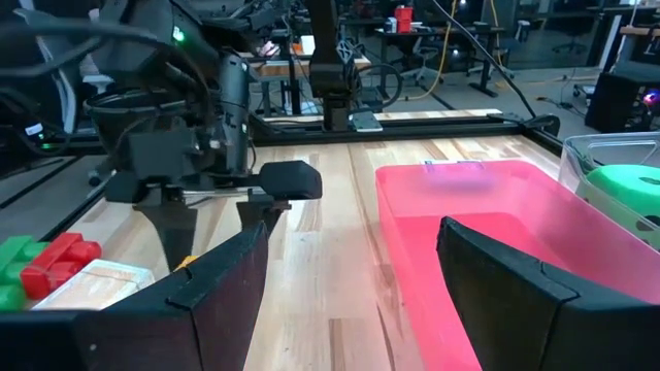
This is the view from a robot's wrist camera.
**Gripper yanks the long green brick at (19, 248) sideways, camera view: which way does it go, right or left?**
right

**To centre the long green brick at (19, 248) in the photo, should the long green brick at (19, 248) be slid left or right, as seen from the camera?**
right

